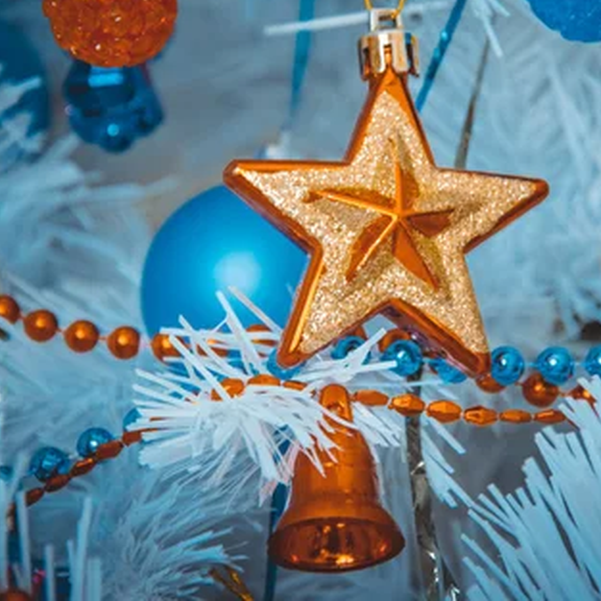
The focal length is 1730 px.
lens-to-blue glossy bauble @ (217, 264) distance (meters): 0.415
estimated depth of the golden bell ornament @ (336, 505) (meters): 0.369
the gold glitter star ornament @ (386, 221) depth (meters): 0.382
